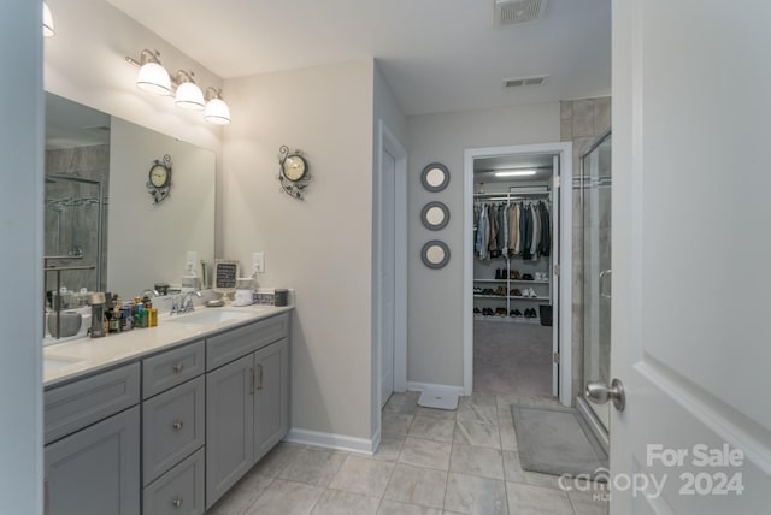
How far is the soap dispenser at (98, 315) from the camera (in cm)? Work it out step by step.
Endpoints: (98, 292), (97, 337)
Actual span ≈ 20.5 cm
Span in the image = √((98 − 97)² + (337 − 292)²) = 45 px
Focal length ≈ 340 px
Distance from the camera = focal length × actual span / span in the image = 340 × 20.5 / 45 = 154.9 cm
